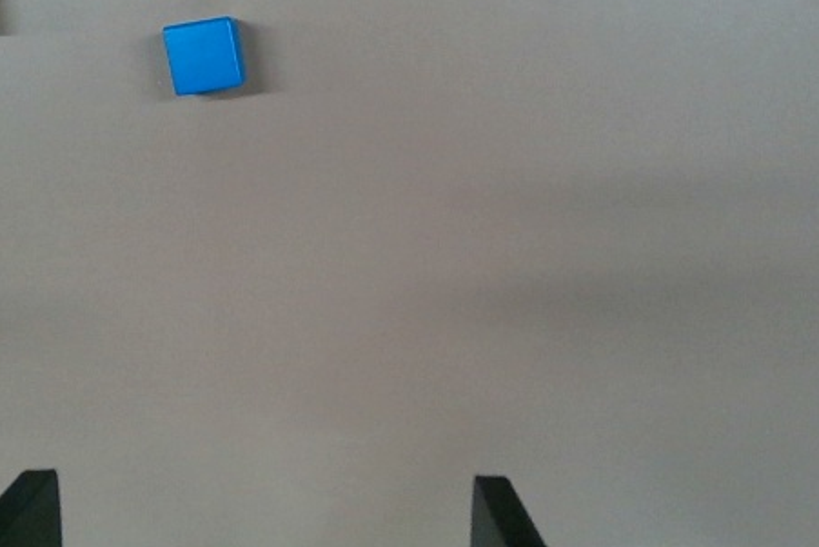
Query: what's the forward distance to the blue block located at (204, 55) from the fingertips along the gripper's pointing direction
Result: 14.3 in
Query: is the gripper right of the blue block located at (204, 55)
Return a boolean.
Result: true
